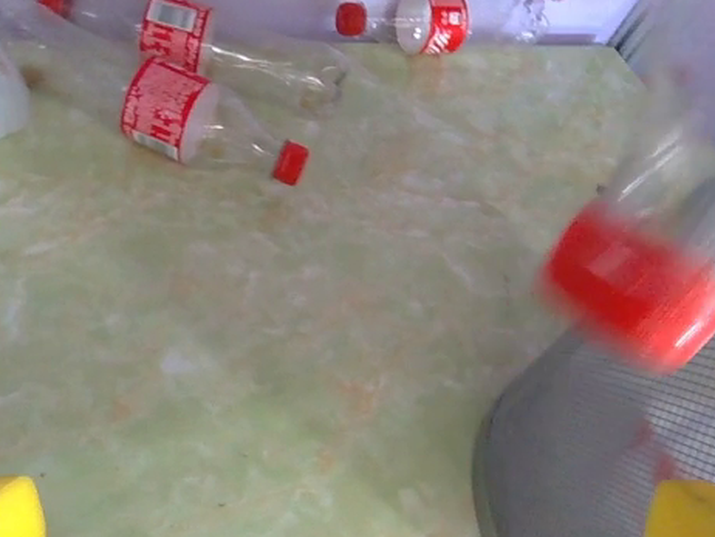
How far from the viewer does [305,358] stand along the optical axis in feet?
1.296

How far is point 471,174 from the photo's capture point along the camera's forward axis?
21.81 inches

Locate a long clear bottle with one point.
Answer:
(174,27)

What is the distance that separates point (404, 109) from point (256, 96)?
0.476 ft

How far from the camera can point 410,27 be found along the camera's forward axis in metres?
0.606

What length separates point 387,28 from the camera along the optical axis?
625 millimetres

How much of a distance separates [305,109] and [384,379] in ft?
0.828

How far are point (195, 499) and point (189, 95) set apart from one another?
0.261 m

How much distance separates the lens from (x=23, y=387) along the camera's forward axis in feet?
1.077

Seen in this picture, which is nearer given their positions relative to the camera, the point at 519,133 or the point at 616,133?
the point at 519,133

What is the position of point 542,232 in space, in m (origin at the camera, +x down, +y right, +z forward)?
(-0.031, 0.162, 0.540)

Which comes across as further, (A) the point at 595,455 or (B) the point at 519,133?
(B) the point at 519,133

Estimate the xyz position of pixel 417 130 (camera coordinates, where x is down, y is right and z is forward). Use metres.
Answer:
(-0.127, 0.055, 0.566)

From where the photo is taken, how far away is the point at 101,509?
1.005 ft

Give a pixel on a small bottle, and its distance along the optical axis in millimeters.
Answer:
(437, 19), 589 millimeters

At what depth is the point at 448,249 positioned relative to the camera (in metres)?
0.491

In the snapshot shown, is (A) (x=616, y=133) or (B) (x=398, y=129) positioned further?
(A) (x=616, y=133)

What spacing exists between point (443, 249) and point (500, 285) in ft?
0.175

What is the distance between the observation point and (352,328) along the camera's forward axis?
1.377 feet

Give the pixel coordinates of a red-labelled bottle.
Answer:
[203, 127]
